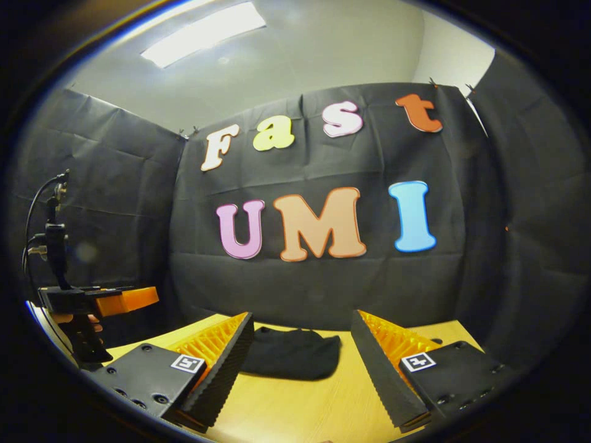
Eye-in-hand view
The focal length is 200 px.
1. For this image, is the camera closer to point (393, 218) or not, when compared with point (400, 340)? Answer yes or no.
no
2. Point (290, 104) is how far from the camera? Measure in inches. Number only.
37.1
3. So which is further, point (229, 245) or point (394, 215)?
point (229, 245)
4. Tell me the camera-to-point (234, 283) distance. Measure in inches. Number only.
33.7
